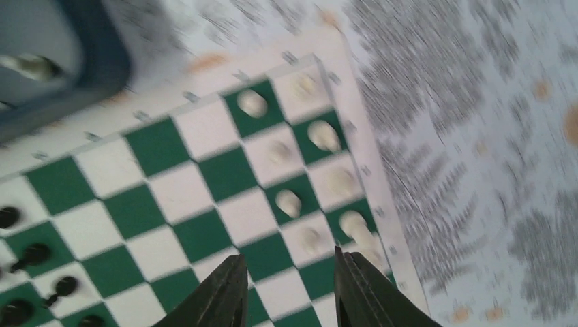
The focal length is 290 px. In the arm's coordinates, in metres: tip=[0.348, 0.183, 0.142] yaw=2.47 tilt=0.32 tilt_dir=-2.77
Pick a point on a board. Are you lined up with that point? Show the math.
Board: pixel (147, 204)
Spot straight below the gripper: (269, 182)
Error right in the image ~ -0.090 m
Error up in the image ~ -0.013 m
Image right, in the arm's axes = (cos(yaw), sin(yaw)) = (cos(2.47), sin(2.47)) = (-0.783, 0.622)
Image up, in the arm's axes = (-sin(yaw), cos(yaw)) = (-0.622, -0.783)
Move = error right * image right + error up * image up = -0.090 * (-0.783, 0.622) + (-0.013) * (-0.622, -0.783) = (0.079, -0.046) m
New position = tip + move = (0.348, 0.183) + (0.079, -0.046) = (0.427, 0.137) m
Distance to move = sqrt(0.079**2 + (-0.046)**2) = 0.091 m
Lined up (within 0.02 m)? 0.091 >= 0.02, so no
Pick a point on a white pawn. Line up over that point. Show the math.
White pawn: pixel (251, 102)
Spot straight below the gripper: (269, 182)
Error right in the image ~ -0.012 m
Error up in the image ~ 0.060 m
Image right, in the arm's axes = (cos(yaw), sin(yaw)) = (cos(2.47), sin(2.47)) = (-0.783, 0.622)
Image up, in the arm's axes = (-sin(yaw), cos(yaw)) = (-0.622, -0.783)
Move = error right * image right + error up * image up = -0.012 * (-0.783, 0.622) + 0.060 * (-0.622, -0.783) = (-0.028, -0.054) m
New position = tip + move = (0.348, 0.183) + (-0.028, -0.054) = (0.320, 0.129) m
Distance to move = sqrt((-0.028)**2 + (-0.054)**2) = 0.061 m
Lined up to begin with (within 0.02 m)? 0.061 >= 0.02, so no
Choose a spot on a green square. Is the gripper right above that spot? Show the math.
Green square: pixel (56, 180)
Spot straight below the gripper: (269, 182)
Error right in the image ~ -0.151 m
Error up in the image ~ 0.008 m
Image right, in the arm's axes = (cos(yaw), sin(yaw)) = (cos(2.47), sin(2.47)) = (-0.783, 0.622)
Image up, in the arm's axes = (-sin(yaw), cos(yaw)) = (-0.622, -0.783)
Move = error right * image right + error up * image up = -0.151 * (-0.783, 0.622) + 0.008 * (-0.622, -0.783) = (0.113, -0.100) m
New position = tip + move = (0.348, 0.183) + (0.113, -0.100) = (0.461, 0.083) m
Distance to move = sqrt(0.113**2 + (-0.100)**2) = 0.151 m
Lined up (within 0.02 m)? 0.151 >= 0.02, so no
